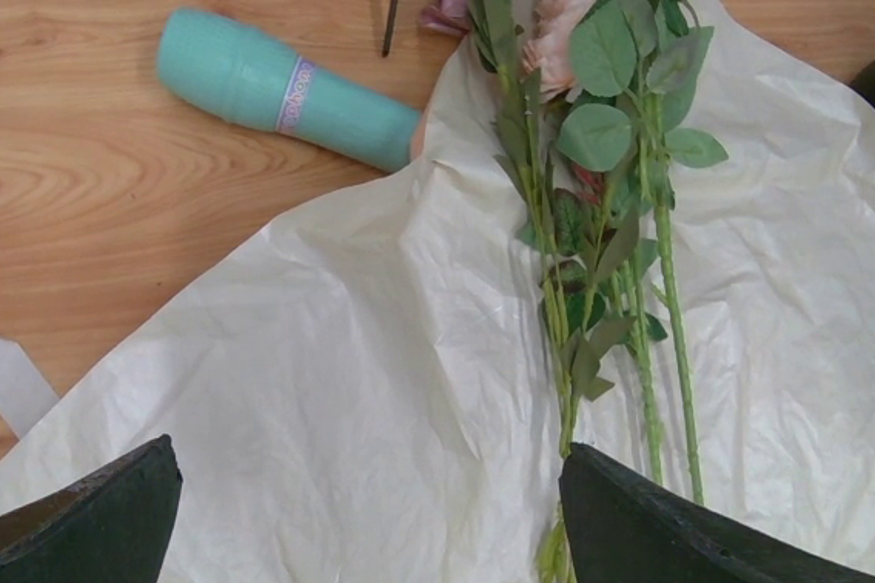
Width-wise, the teal tube at (x=225, y=65) comes in at 37 mm.
The depth of the paper at (x=338, y=377) is 294 mm.
As far as I can tell, the teal tube at (x=225, y=65) is 304 mm from the camera.
In the real world, the longest dimension of the teal tube at (x=225, y=65) is about 123 mm.
